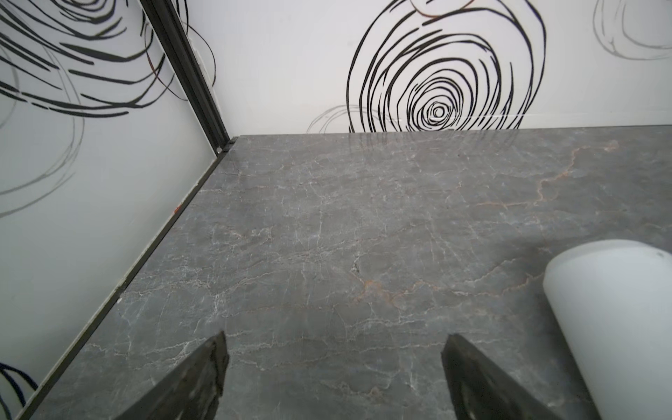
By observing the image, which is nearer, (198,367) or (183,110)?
(198,367)

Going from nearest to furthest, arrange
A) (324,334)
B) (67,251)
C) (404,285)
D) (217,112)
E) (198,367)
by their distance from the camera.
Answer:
(198,367) → (324,334) → (404,285) → (67,251) → (217,112)

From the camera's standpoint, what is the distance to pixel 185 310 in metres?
0.231

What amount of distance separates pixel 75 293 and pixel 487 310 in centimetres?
43.7

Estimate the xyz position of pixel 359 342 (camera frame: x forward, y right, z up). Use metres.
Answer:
(0.197, 0.021, -0.102)

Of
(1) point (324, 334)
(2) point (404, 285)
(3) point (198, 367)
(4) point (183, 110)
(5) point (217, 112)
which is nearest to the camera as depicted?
(3) point (198, 367)

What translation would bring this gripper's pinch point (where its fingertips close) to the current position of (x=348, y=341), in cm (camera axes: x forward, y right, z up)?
(10.4, 1.2, -5.2)

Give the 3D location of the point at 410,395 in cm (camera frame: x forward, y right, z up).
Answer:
(17.1, 5.6, -12.5)

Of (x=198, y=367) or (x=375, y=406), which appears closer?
(x=198, y=367)

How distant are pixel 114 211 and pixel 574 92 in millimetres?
711

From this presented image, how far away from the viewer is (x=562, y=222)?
0.259 meters

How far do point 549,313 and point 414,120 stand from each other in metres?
0.345

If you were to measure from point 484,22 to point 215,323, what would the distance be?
49.9 cm

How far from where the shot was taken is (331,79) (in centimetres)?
41.2

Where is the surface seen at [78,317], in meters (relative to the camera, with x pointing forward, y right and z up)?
(0.271, -0.296, -0.114)

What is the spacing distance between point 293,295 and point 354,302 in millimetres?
60

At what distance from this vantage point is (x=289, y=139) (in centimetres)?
43.7

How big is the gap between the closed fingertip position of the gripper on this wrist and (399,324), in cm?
13.0

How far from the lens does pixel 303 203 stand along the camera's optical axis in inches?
12.51

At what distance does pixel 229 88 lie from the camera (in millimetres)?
443

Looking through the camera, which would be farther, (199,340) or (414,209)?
(414,209)

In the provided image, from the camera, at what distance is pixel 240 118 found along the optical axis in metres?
0.478

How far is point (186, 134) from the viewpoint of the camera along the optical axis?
1.398 feet

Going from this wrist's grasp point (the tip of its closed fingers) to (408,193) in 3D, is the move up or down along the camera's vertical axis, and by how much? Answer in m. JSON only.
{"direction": "up", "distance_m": 0.074}

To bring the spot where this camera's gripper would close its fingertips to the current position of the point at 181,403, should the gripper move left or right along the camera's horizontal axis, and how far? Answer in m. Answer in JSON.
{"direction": "left", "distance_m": 0.044}

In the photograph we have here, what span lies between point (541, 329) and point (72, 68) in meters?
0.534

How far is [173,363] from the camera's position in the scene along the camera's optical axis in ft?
0.656
